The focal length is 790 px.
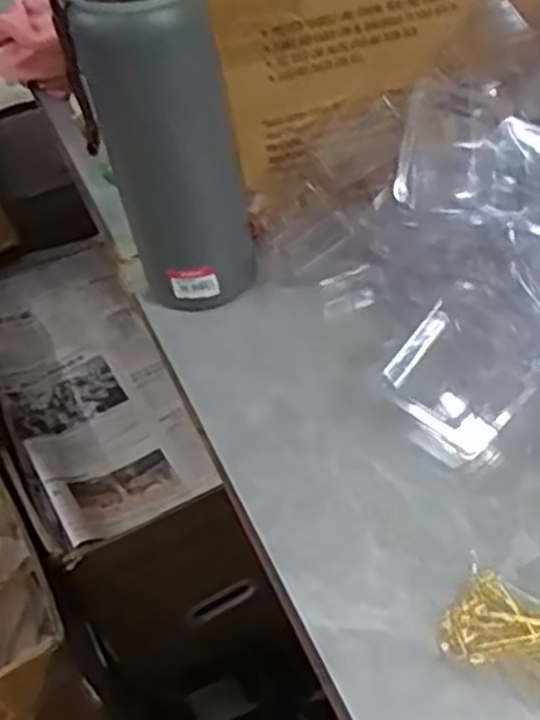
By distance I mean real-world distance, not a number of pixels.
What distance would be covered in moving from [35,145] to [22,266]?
0.984 ft

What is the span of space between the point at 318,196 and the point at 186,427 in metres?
0.510

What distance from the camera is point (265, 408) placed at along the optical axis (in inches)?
20.65

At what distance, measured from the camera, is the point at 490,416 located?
479 millimetres

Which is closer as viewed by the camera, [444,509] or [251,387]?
[444,509]

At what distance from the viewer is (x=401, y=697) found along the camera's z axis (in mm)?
377

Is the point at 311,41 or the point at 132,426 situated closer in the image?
the point at 311,41

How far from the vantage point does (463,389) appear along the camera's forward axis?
493 millimetres

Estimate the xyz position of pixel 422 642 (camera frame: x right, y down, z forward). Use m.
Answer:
(0.077, 0.143, 0.392)

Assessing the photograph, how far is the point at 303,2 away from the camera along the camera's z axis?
0.562 meters

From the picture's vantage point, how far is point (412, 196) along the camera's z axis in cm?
54.5

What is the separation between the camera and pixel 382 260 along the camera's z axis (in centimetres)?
56.6

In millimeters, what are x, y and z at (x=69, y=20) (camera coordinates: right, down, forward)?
(-114, -197, 480)

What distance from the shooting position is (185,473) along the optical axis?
37.96 inches

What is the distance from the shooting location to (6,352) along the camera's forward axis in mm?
1175

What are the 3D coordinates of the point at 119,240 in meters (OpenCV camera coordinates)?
(-0.126, -0.101, 0.695)

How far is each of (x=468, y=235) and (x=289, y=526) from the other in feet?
0.778

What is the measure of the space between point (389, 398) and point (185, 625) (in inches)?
26.45

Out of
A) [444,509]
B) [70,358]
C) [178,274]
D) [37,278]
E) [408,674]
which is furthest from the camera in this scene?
[37,278]

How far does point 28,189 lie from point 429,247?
93.0 cm

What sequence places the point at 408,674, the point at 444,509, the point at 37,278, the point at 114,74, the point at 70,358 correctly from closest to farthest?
1. the point at 408,674
2. the point at 444,509
3. the point at 114,74
4. the point at 70,358
5. the point at 37,278

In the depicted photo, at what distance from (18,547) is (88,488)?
123mm

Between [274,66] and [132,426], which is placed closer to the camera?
[274,66]
